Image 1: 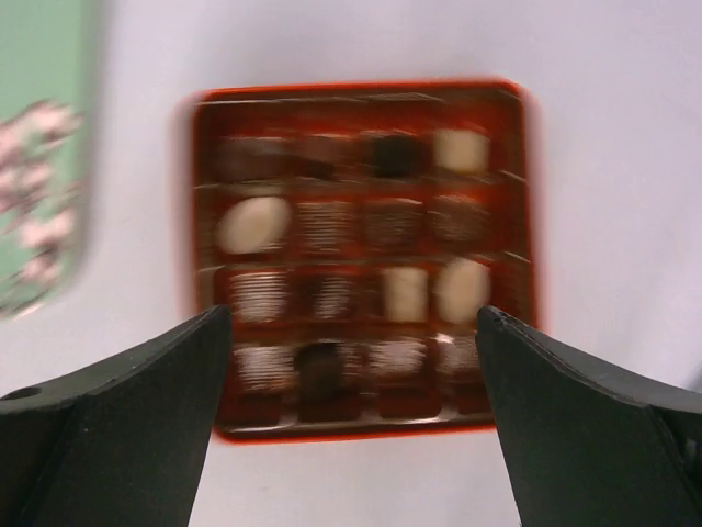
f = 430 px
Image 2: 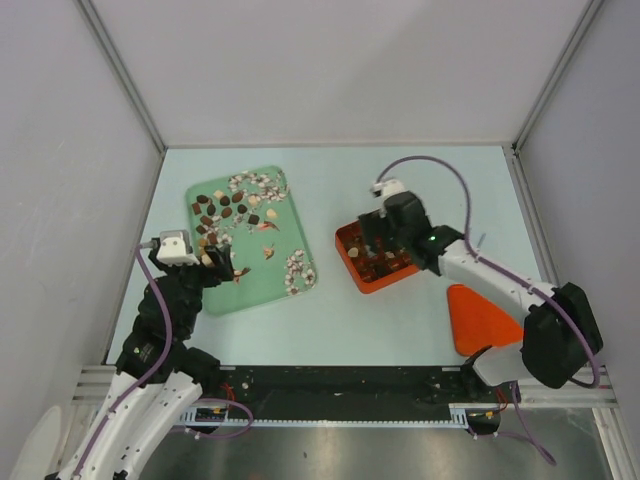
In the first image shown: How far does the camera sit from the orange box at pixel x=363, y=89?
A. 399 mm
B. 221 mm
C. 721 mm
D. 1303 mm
B
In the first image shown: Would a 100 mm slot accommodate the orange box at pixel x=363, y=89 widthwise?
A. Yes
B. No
B
